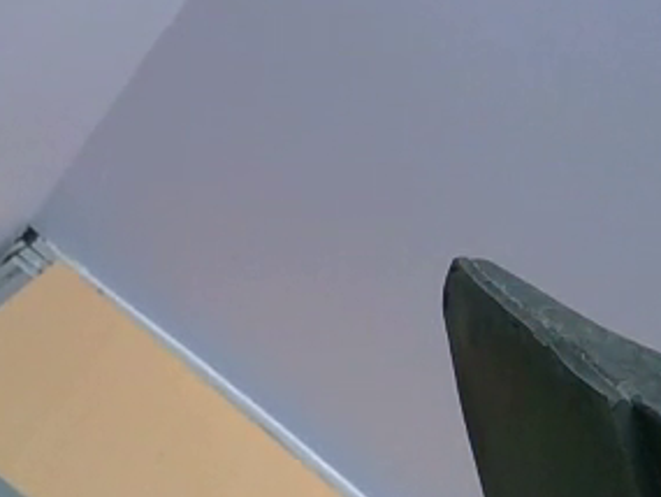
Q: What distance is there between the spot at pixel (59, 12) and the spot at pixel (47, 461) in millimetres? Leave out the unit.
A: 389
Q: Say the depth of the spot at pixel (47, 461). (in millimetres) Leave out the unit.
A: 774
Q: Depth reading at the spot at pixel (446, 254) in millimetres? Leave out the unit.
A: 965
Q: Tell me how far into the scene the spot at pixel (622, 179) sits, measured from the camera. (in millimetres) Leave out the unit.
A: 897
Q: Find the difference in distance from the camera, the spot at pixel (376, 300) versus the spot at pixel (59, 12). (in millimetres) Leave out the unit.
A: 396
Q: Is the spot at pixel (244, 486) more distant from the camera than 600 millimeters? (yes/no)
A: Yes.
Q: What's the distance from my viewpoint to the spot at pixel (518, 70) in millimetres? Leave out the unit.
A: 876
